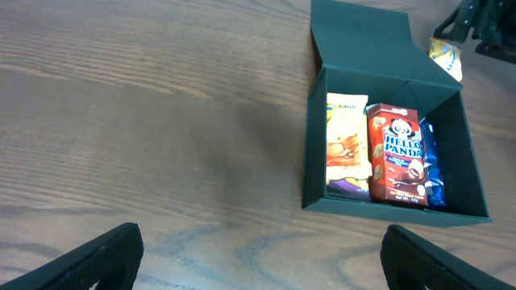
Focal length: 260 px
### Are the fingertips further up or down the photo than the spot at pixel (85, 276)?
The fingertips are further up in the photo.

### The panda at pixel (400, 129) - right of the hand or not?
Yes.

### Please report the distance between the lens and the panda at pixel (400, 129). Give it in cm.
36.1 cm or so.

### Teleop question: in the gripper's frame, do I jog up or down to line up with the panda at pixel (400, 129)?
You'd move down.

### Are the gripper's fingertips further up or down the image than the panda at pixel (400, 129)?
The gripper's fingertips are further down in the image.

